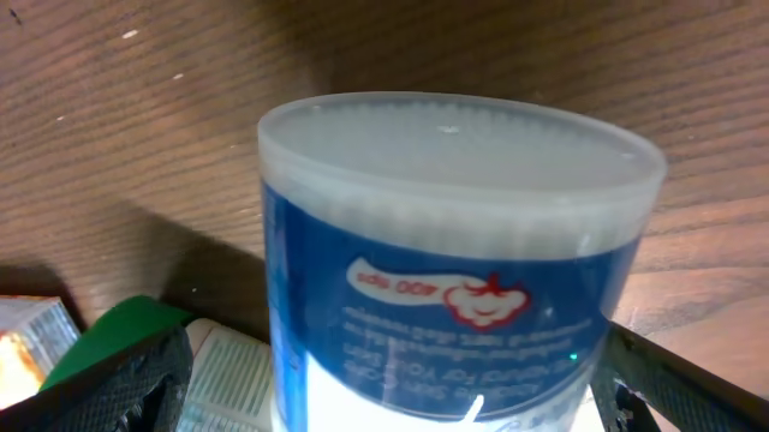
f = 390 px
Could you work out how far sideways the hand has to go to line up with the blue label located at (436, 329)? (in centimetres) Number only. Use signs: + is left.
-1.1
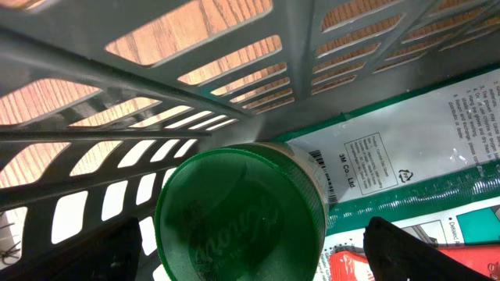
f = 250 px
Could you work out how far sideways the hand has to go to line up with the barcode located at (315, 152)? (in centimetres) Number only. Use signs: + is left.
-4.2
